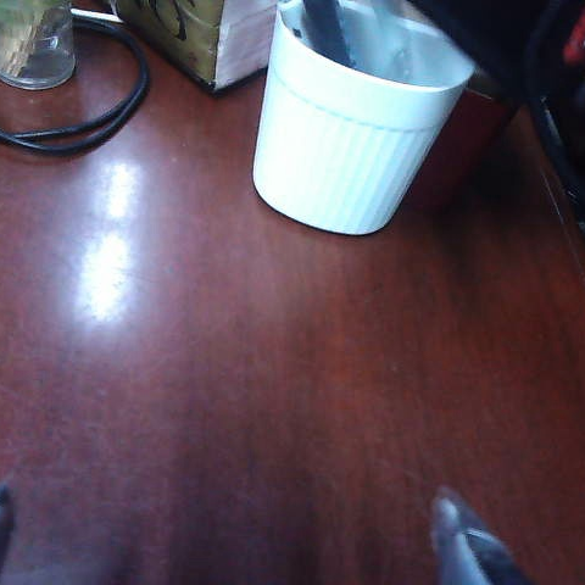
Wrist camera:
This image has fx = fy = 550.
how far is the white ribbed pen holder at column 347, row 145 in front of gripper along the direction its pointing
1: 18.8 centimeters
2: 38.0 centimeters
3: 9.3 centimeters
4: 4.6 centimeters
1
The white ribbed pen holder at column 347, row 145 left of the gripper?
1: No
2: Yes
1
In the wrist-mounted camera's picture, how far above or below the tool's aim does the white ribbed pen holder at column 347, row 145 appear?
Up 1.7 centimeters.
